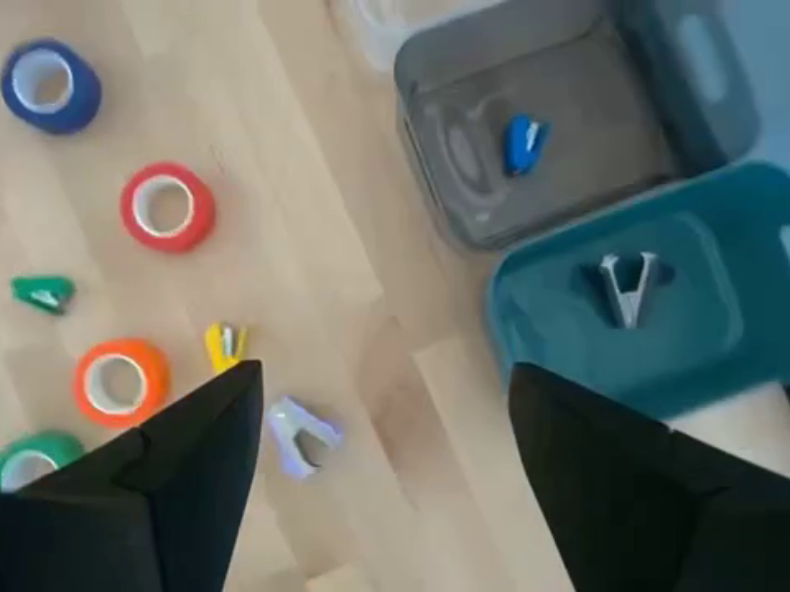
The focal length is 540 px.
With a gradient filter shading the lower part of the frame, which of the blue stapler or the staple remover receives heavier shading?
The staple remover.
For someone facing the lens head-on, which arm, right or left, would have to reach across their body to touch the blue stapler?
Right.
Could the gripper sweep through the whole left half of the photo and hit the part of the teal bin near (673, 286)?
No.
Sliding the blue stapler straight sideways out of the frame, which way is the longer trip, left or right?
Left.
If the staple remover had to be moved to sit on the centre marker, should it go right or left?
Left.
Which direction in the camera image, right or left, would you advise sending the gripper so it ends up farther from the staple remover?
Left.
